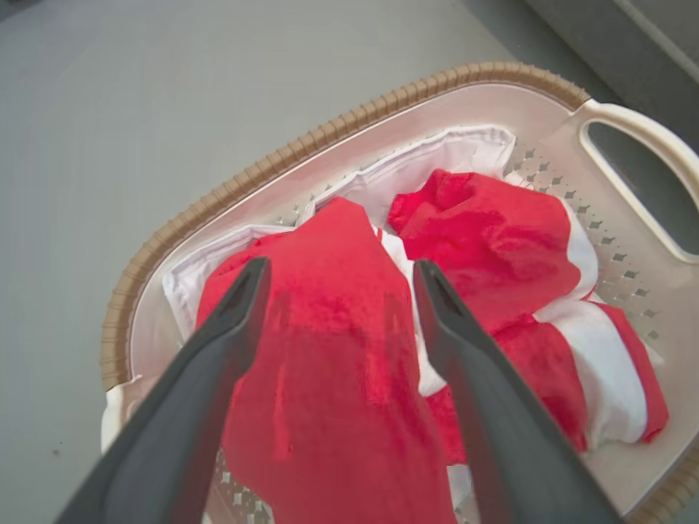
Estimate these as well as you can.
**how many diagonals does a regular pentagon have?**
five

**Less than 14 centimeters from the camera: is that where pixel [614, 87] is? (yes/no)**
no

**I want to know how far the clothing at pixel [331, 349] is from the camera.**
Approximately 15.0 centimeters.

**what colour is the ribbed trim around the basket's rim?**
tan or light brown

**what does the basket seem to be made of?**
plastic

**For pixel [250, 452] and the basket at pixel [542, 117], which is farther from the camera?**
The basket at pixel [542, 117] is deeper.

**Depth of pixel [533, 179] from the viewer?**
I'd estimate 24.8 centimeters.

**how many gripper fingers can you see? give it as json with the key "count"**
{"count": 2}

